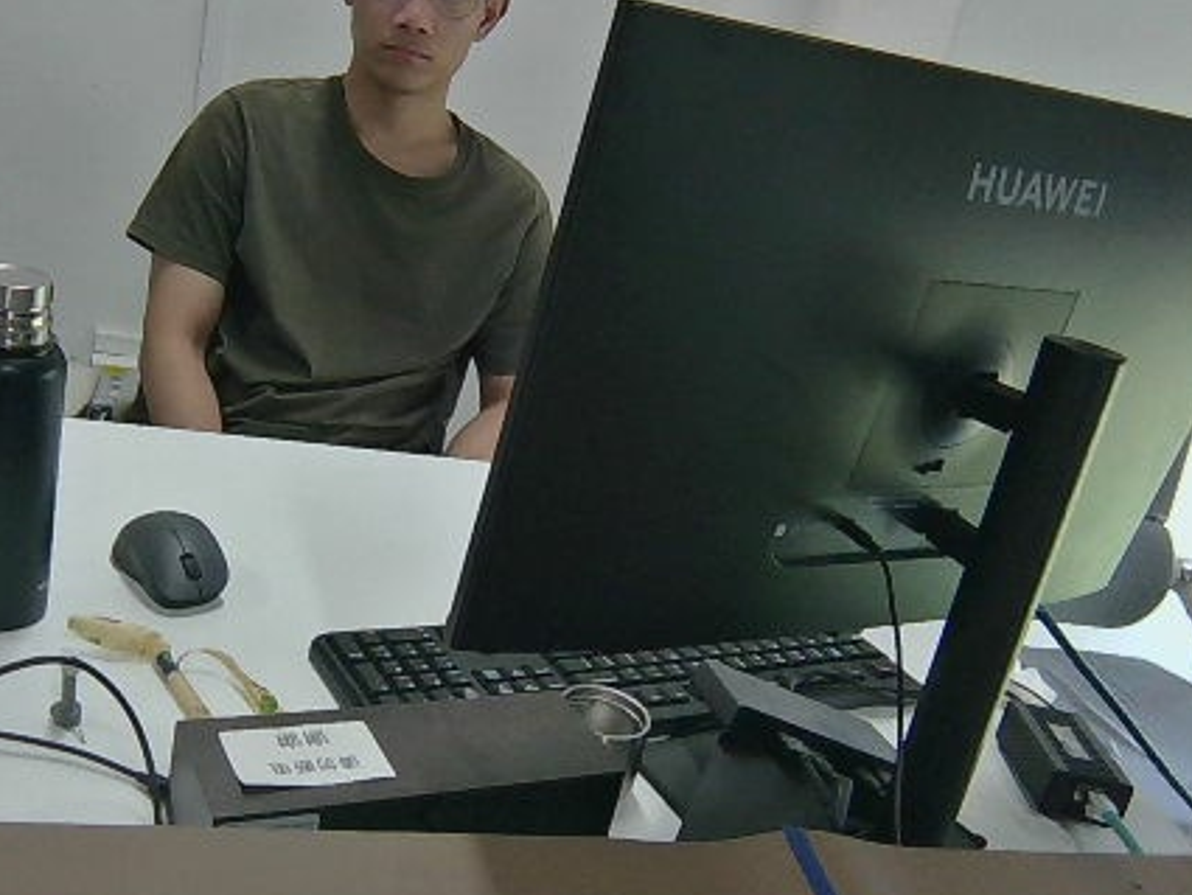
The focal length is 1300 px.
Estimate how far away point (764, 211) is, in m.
0.587
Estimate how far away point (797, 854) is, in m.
0.591
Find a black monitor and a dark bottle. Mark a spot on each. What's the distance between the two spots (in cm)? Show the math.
Black monitor: pixel (814, 234), depth: about 60.5 cm
Dark bottle: pixel (4, 360), depth: about 76.5 cm
Difference in the image plane: about 43.8 cm
Depth difference = 76.5 - 60.5 = 16.0 cm
Straight-line distance = sqrt(difference in the image plane^2 + depth difference^2) = sqrt(43.8^2 + 16.0^2) = 46.6 cm
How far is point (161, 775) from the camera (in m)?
0.716
